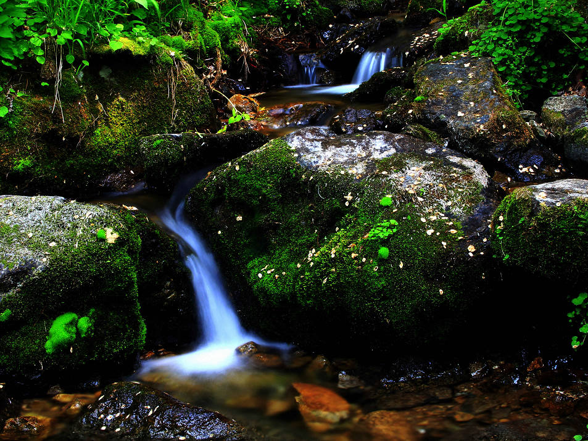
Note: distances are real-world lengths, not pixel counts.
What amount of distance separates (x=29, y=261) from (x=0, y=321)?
45cm

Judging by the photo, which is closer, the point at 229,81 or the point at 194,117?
the point at 194,117

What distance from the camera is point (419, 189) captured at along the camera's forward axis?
3.48 m

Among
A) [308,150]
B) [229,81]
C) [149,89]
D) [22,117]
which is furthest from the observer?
[229,81]

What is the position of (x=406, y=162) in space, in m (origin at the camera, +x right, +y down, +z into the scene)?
(0.99, -0.51, 3.76)

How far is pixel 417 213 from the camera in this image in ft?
10.9

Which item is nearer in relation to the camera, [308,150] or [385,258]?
[385,258]

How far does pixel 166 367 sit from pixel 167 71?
4.01m

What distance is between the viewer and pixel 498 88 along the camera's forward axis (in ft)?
16.3

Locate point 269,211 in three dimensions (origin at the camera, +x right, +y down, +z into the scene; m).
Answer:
(-0.23, -0.09, 3.92)

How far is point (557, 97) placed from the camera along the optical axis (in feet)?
17.9

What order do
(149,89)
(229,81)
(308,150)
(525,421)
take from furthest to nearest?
(229,81) > (149,89) > (308,150) > (525,421)

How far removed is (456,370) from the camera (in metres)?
3.14

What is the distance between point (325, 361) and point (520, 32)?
5.12m

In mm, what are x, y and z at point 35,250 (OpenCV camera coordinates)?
(-1962, 229, 3242)

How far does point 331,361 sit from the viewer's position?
3438 millimetres

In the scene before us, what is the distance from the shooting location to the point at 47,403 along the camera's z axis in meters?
3.03

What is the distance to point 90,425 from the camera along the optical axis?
270cm

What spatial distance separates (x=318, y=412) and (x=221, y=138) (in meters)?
3.25

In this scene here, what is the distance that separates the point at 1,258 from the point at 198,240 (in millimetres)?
1669

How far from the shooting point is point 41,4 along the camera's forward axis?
15.9 feet

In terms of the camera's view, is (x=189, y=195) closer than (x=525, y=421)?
No

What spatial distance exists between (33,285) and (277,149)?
7.55ft
